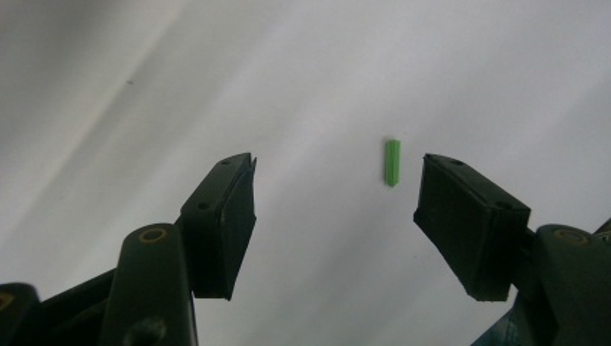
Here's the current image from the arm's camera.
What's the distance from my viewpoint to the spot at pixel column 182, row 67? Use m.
0.167 metres
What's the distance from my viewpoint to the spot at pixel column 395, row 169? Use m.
0.175 metres
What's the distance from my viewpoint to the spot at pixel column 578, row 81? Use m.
0.168 metres
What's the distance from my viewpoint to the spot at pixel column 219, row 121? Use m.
0.172 metres
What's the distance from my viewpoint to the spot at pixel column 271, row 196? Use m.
0.180 metres
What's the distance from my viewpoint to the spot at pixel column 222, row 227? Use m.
0.074 metres
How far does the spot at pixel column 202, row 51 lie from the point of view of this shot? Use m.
0.166 metres
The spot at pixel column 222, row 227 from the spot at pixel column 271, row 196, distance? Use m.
0.106 metres
